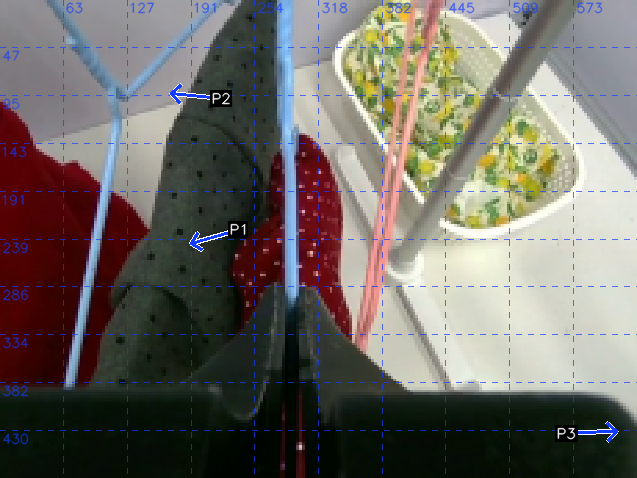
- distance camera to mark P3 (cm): 3.3
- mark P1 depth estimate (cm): 30.9
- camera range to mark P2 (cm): 72.3
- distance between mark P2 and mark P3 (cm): 76.0
